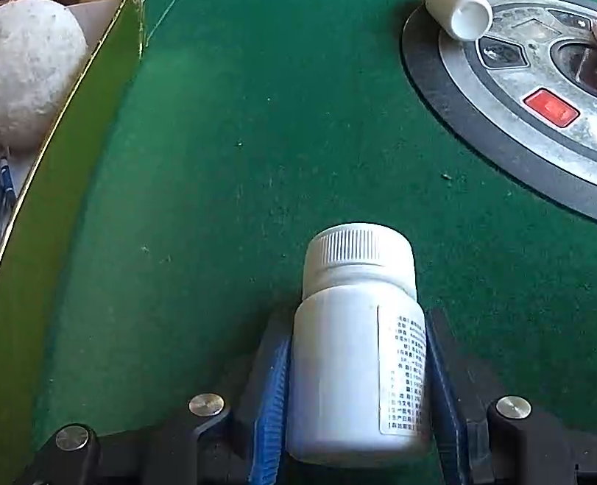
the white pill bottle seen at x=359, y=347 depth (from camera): 0.095 m
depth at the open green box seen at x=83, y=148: 0.162 m
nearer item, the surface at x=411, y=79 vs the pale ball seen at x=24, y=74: The pale ball seen at x=24, y=74
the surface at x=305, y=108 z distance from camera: 0.194 m
